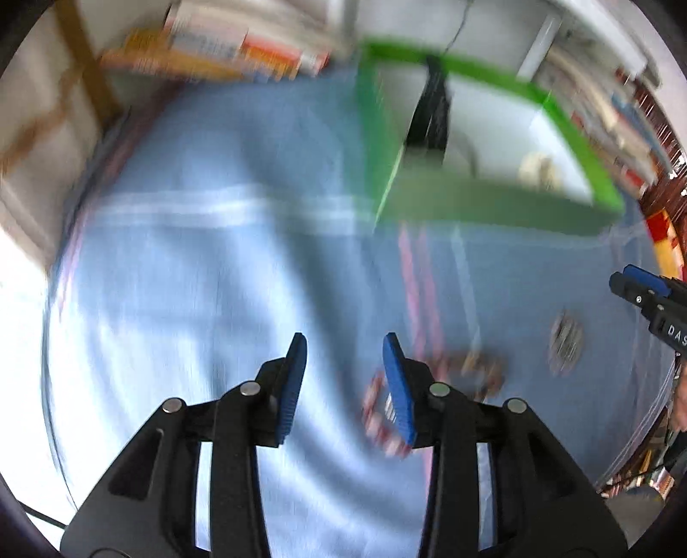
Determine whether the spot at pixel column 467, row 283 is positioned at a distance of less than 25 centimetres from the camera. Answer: yes
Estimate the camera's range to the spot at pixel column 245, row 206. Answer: 18.4 centimetres
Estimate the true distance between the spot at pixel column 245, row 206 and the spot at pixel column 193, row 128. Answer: 13.8 centimetres
